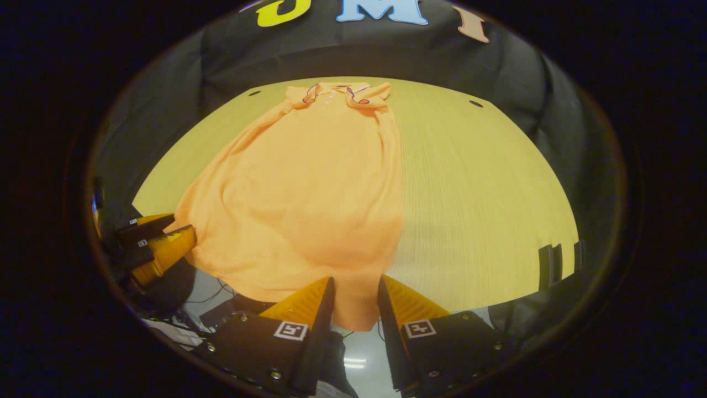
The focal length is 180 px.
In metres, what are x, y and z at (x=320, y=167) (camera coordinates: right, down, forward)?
(-0.042, -0.050, 0.210)

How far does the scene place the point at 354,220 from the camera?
164 millimetres

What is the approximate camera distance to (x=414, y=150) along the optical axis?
0.763 ft

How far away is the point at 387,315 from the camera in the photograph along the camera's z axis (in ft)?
0.282

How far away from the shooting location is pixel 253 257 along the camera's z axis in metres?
0.141

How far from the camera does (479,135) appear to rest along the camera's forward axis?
27.2cm

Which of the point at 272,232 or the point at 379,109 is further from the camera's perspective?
the point at 379,109

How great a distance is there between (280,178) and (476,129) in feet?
1.313

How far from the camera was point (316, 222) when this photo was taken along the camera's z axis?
0.164 meters

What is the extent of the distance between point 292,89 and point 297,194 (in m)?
0.421

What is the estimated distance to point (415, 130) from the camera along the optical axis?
10.39 inches

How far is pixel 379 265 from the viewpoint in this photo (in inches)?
5.59

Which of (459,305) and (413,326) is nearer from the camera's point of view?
(413,326)

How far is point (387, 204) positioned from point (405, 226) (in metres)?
0.032

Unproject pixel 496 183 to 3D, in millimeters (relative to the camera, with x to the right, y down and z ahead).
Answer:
(209, -34, 198)

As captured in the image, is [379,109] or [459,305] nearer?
[459,305]

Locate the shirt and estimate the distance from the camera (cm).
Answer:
[309, 182], 19.5 cm

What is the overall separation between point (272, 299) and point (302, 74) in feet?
2.733
